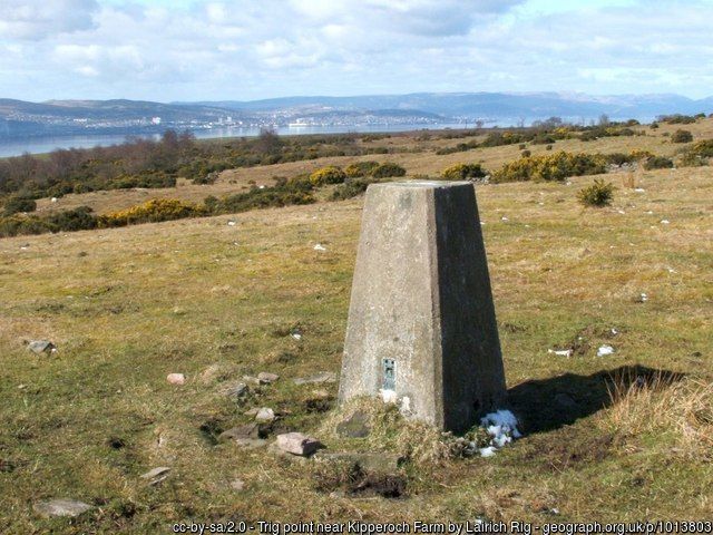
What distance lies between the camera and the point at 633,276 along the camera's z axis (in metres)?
15.4

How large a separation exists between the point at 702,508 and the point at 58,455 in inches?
237

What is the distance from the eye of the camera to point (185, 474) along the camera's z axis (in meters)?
6.94

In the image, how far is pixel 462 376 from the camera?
7.65 meters

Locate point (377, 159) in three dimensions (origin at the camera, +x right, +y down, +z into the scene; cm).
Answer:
(167, -869, 5981)

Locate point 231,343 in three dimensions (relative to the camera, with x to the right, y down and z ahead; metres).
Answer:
(-2.03, 1.24, 11.98)

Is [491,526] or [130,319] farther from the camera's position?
[130,319]

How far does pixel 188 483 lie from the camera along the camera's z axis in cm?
672

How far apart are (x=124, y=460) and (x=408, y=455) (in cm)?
283

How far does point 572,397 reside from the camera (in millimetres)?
8875

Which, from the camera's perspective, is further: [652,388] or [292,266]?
[292,266]

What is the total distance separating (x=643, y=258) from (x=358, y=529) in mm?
13012

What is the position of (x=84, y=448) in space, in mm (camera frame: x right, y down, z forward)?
(-2844, 1890, 7723)

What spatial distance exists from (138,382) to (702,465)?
7331 mm

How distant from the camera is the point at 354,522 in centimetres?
575

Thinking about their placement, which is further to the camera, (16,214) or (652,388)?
(16,214)

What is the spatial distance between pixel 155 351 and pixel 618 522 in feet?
27.2

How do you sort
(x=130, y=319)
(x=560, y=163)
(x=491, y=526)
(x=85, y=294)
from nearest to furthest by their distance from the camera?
(x=491, y=526), (x=130, y=319), (x=85, y=294), (x=560, y=163)

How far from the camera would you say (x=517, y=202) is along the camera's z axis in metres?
26.8

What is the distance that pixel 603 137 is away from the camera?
5300cm

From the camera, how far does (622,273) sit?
15.6 m

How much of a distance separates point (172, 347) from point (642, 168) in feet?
96.2

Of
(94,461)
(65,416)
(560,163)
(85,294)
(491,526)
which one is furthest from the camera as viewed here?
(560,163)
